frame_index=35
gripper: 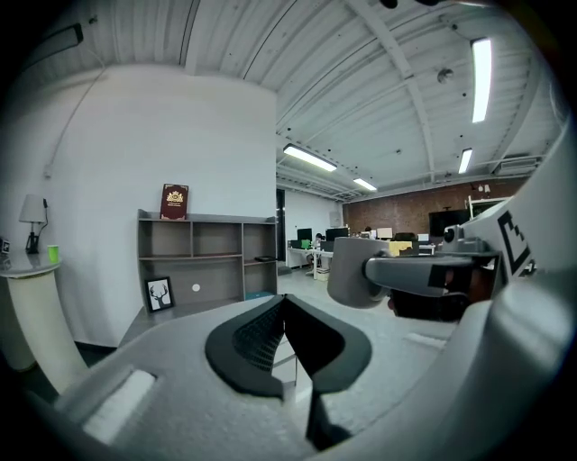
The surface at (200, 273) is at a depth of 0.789 meters.
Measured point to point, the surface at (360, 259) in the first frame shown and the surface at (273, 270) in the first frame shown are 0.934 meters apart.
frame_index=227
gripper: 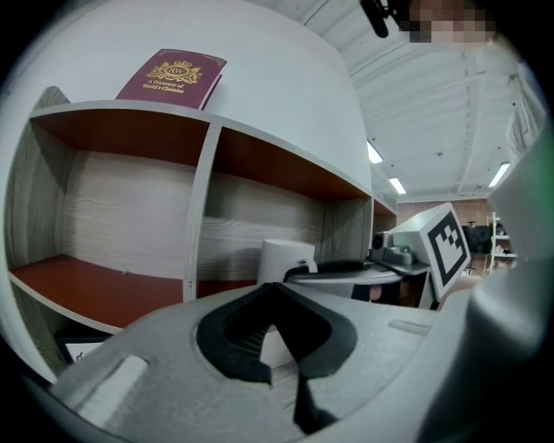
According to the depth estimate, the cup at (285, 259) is 0.172 meters from the camera.
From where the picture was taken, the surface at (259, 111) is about 0.255 meters away.
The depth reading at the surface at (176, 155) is 0.155 meters.
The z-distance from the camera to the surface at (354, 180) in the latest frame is 0.209 meters.
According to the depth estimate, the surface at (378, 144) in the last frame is 1.911 meters from the camera.
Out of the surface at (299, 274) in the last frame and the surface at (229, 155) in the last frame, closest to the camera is the surface at (299, 274) in the last frame.
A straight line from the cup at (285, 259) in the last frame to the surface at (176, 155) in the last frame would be 0.223 meters long.
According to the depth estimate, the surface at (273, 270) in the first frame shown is 1.013 meters from the camera.
